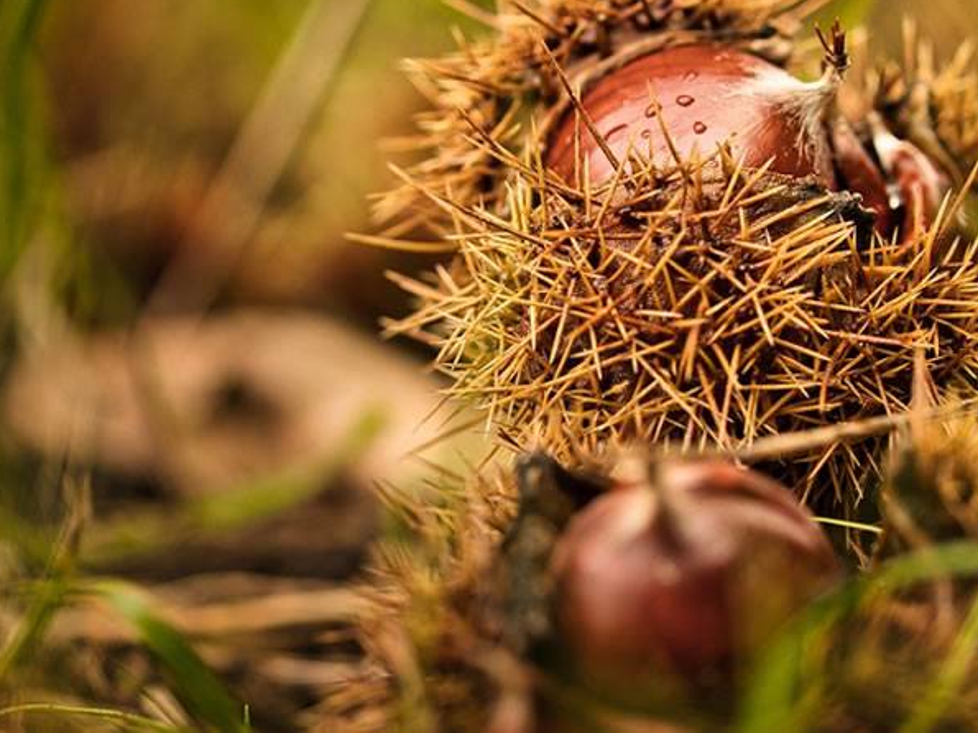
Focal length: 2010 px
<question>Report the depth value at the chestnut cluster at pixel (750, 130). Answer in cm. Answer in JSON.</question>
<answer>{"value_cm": 20.8}</answer>
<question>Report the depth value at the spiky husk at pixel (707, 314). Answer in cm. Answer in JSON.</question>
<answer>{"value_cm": 19.9}</answer>
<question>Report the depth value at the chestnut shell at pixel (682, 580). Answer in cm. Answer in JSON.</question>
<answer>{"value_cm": 16.6}</answer>
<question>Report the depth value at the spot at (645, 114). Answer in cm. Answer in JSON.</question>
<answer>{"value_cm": 21.2}</answer>
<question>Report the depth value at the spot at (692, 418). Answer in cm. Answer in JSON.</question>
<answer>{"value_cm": 19.8}</answer>
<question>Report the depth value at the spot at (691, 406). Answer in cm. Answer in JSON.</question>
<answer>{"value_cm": 19.9}</answer>
